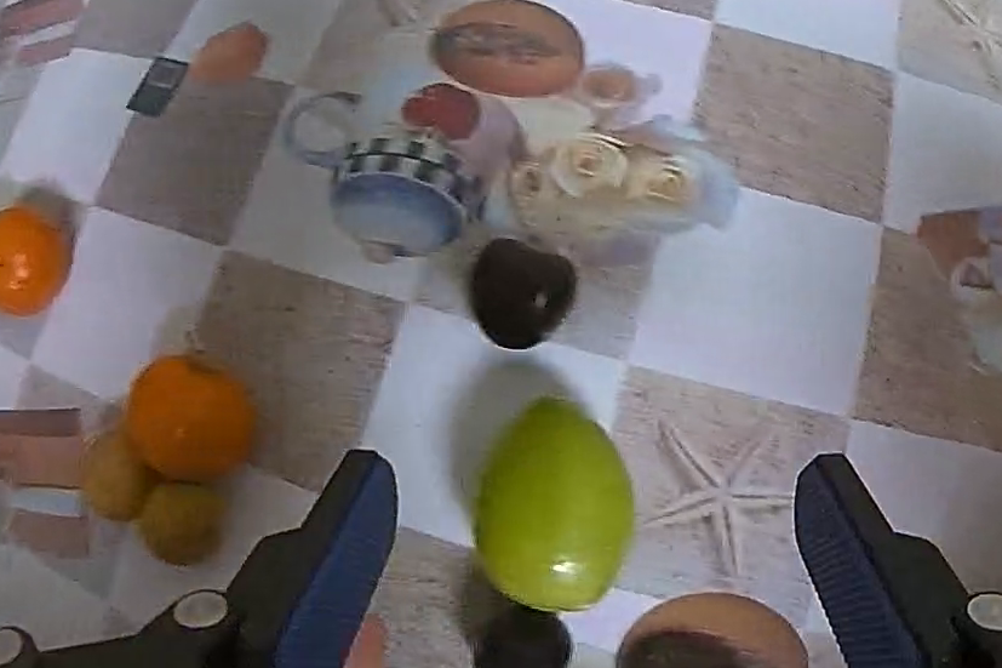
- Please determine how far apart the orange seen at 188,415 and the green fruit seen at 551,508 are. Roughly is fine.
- 98 mm
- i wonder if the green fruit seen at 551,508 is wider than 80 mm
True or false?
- false
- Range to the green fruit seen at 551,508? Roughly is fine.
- 162 mm
